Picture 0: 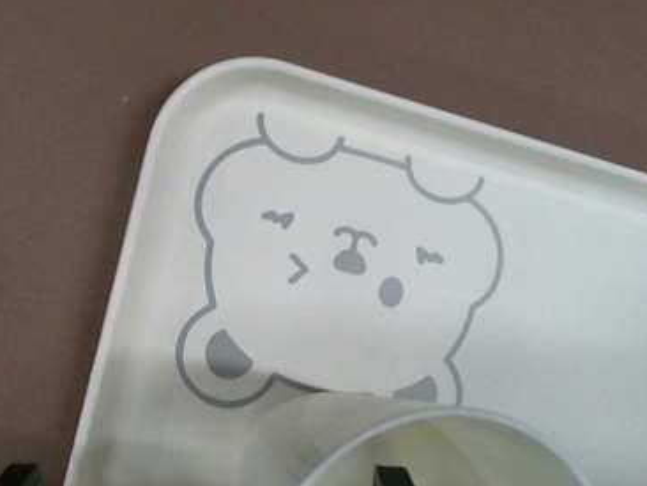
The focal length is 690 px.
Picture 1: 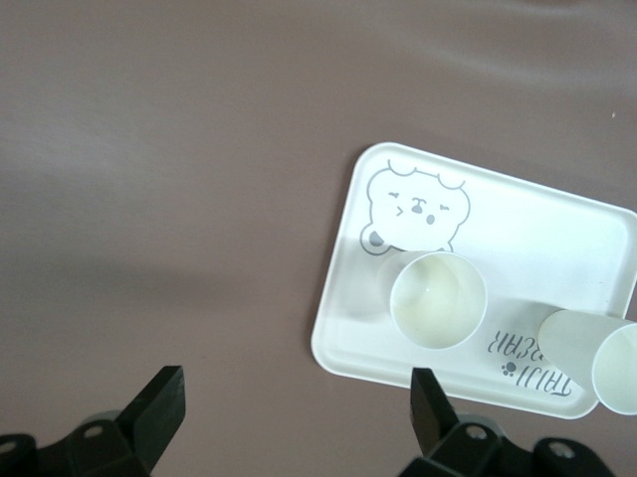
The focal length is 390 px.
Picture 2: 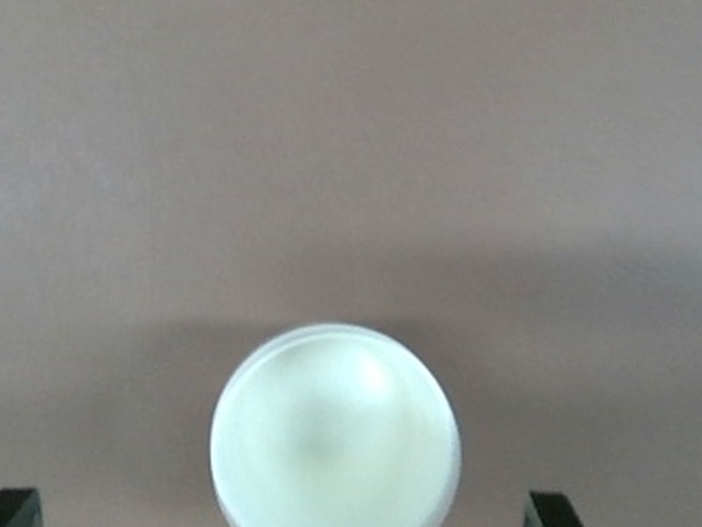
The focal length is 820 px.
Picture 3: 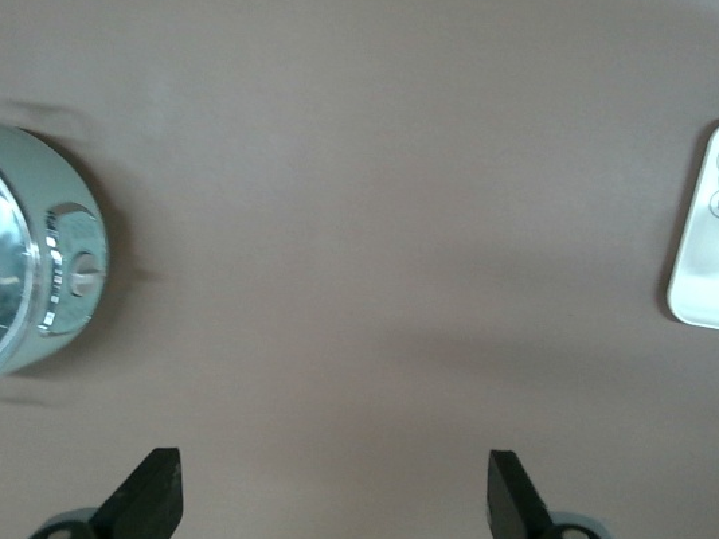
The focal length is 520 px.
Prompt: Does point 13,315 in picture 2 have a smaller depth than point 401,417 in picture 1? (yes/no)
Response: yes

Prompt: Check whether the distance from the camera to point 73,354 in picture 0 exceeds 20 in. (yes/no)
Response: no

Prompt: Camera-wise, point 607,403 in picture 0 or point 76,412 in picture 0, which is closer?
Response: point 76,412 in picture 0

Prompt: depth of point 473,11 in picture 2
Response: 13.4 in

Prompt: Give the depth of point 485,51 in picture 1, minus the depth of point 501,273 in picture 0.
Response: 5.0 in

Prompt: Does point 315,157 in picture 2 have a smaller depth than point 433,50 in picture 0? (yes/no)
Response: no

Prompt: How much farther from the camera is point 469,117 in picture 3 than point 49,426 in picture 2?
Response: 8.3 in

